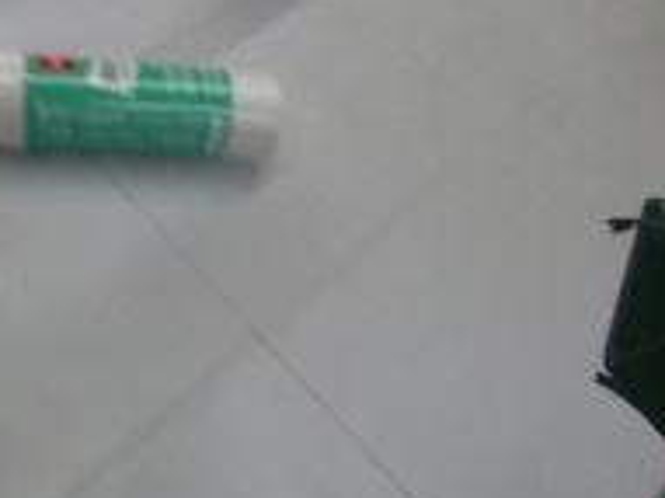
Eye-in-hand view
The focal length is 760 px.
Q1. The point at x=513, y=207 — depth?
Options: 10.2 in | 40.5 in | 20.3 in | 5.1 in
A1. 10.2 in

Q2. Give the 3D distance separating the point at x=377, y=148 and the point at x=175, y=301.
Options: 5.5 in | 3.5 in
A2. 3.5 in

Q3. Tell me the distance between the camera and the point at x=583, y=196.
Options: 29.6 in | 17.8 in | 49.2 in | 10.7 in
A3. 10.7 in

